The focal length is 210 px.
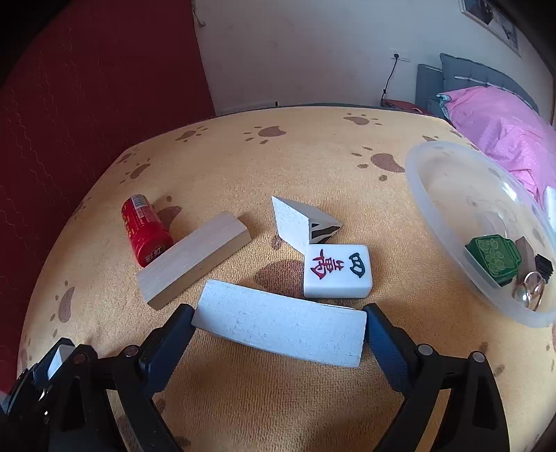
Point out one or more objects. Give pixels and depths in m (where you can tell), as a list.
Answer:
- clear bowl [434, 216]
- mahjong tile [336, 271]: 0.114 m
- worktop [313, 156]: 0.221 m
- long white block [280, 329]: 0.098 m

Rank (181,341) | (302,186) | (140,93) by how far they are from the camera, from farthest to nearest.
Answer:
(140,93) → (302,186) → (181,341)

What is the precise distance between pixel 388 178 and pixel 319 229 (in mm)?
119

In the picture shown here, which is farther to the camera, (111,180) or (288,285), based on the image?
(111,180)

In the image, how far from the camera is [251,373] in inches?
4.00

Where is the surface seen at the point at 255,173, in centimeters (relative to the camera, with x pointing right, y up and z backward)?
(-2.5, 7.4, -21.1)

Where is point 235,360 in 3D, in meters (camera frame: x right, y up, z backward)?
(-0.025, -0.065, -0.107)

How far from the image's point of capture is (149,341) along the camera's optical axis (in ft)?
0.235

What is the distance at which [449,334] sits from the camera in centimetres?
9.4

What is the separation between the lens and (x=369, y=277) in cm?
10.9

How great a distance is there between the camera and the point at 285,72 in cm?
109.1

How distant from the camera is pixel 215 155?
25.2cm

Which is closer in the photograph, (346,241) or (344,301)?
(344,301)

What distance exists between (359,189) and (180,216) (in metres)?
0.167

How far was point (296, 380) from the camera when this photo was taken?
0.097m

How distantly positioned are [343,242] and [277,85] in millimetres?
1492

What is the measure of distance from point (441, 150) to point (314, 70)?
1392mm

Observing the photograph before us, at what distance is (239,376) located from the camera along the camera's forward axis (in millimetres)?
101
